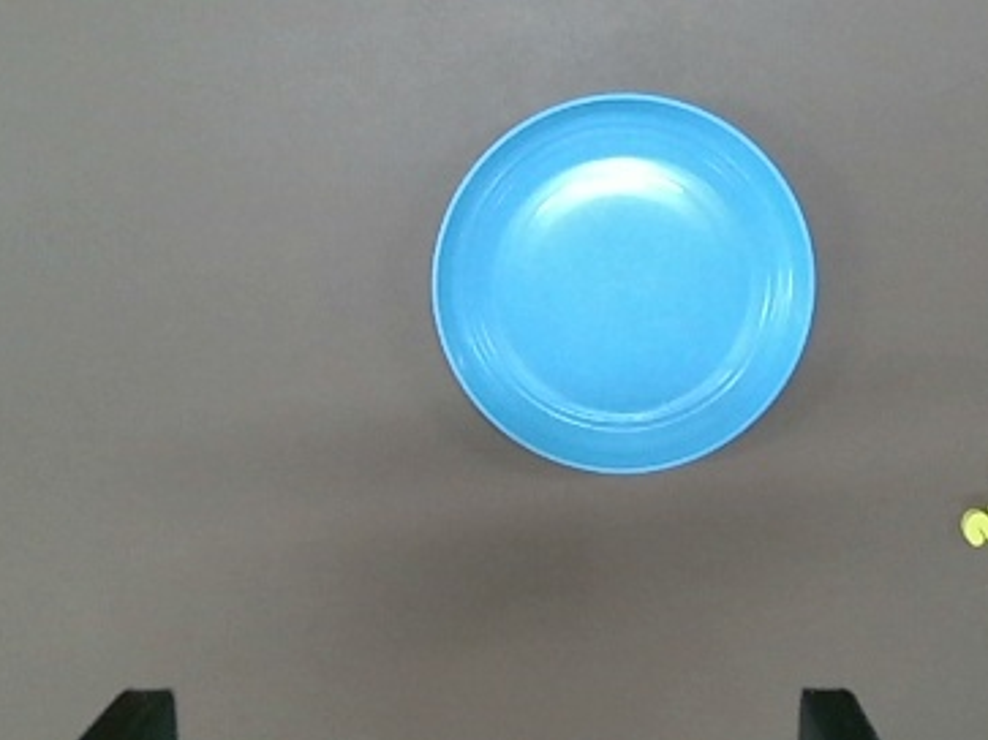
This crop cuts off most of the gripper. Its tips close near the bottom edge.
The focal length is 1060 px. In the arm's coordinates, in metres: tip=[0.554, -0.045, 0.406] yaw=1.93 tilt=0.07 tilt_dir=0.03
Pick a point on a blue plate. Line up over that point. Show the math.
Blue plate: pixel (624, 262)
Going straight down, the gripper lands at: (556, 314)
Gap right in the picture ≈ 0.037 m
Gap up in the picture ≈ 0.027 m
Picture right, in the arm's axes = (cos(yaw), sin(yaw)) = (cos(1.93), sin(1.93)) = (-0.352, 0.936)
Picture up, in the arm's axes = (-sin(yaw), cos(yaw)) = (-0.936, -0.352)
Move = gap right × picture right + gap up × picture up = 0.037 × (-0.352, 0.936) + 0.027 × (-0.936, -0.352) = (-0.038, 0.025) m
Goal = tip + move = (0.554, -0.045) + (-0.038, 0.025) = (0.516, -0.020) m
Distance to move = √((-0.038)² + 0.025²) = 0.045 m
Lined up to begin with (within 0.02 m)? 0.045 ≥ 0.02, so no
